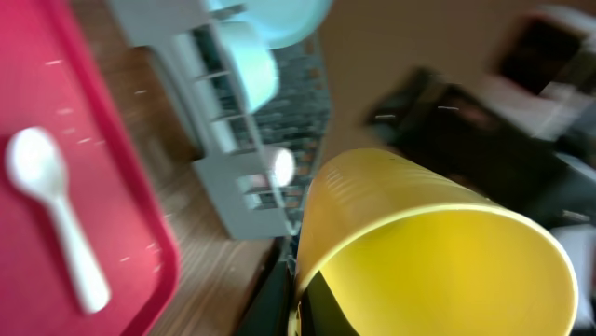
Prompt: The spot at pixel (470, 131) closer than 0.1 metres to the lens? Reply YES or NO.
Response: NO.

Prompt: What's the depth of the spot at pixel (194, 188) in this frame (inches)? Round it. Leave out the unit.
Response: 16

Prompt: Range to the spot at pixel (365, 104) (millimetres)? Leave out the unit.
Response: 806

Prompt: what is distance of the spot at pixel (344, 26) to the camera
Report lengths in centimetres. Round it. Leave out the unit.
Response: 74

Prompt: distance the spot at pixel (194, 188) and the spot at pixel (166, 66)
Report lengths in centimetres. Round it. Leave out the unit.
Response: 16

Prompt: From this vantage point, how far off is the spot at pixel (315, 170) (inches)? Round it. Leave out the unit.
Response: 24

